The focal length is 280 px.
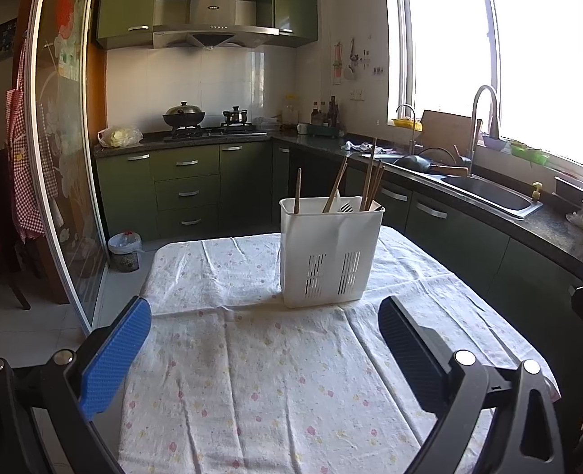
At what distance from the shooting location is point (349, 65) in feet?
5.884

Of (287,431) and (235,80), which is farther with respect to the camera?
(235,80)

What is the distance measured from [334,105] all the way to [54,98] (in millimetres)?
1882

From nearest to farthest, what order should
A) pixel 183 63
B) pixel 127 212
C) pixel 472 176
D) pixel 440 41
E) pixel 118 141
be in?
pixel 472 176, pixel 440 41, pixel 118 141, pixel 127 212, pixel 183 63

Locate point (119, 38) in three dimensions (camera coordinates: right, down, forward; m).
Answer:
(-1.210, -1.439, 1.328)

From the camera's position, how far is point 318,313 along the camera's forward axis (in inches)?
16.08

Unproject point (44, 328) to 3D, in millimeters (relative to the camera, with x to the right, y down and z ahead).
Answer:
(-1336, 538, 1009)

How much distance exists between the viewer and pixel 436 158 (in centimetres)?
124.1

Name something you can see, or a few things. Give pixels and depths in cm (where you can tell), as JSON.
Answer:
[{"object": "white slotted utensil holder", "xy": [332, 252], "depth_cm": 38.8}, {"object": "white flowered cloth", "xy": [279, 386], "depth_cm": 29.3}, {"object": "glass sliding door", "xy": [64, 162]}, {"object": "small bin", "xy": [126, 250], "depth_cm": 158.2}, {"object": "sink", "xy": [491, 194], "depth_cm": 97.1}]

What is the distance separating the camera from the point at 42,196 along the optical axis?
0.704 metres

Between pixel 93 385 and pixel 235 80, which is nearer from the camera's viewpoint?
pixel 93 385

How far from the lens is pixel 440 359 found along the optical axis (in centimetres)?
7.0

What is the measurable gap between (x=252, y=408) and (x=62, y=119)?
1455 mm

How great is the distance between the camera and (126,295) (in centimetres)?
141.9

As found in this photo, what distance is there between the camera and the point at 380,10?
1344 mm

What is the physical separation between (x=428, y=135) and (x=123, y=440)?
1.666 meters

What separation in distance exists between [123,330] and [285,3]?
8.137 feet

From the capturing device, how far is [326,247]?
1.254 feet
